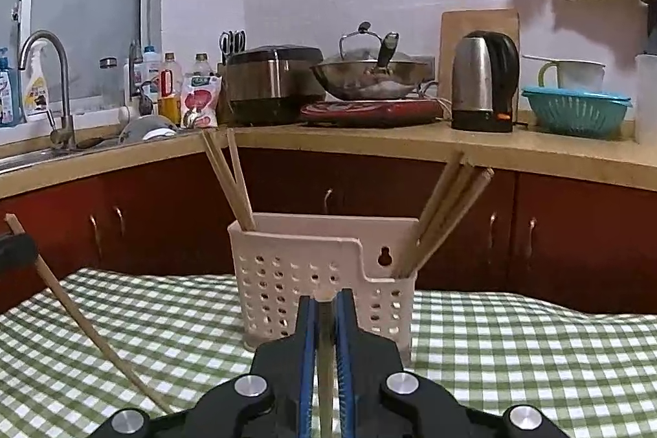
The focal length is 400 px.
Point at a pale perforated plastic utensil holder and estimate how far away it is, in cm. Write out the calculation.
Location: (294, 255)
Edges: (237, 284), (414, 291)
Apparent size = sqrt((414 - 237)^2 + (291 - 284)^2) = 177 px
Real size ≈ 17.9 cm
Distance = focal length * real size / apparent size = 400 * 17.9 / 177 = 40.5 cm
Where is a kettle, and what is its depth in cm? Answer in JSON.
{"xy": [484, 74], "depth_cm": 79.5}
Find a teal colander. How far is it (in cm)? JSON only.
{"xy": [564, 111], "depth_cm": 77.2}
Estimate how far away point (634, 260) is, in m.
0.507
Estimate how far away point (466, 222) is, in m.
0.693
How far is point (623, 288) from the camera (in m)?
0.528
